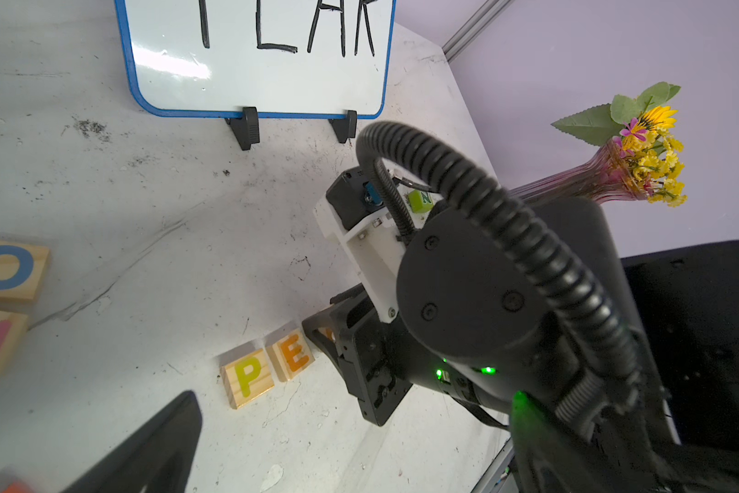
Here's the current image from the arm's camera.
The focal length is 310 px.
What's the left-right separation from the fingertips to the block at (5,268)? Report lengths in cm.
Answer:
left by 19.7 cm
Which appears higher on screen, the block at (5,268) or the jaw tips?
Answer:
the block at (5,268)
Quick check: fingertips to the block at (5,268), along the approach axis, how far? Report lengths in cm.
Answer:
8.3 cm
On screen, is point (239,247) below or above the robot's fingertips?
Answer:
above
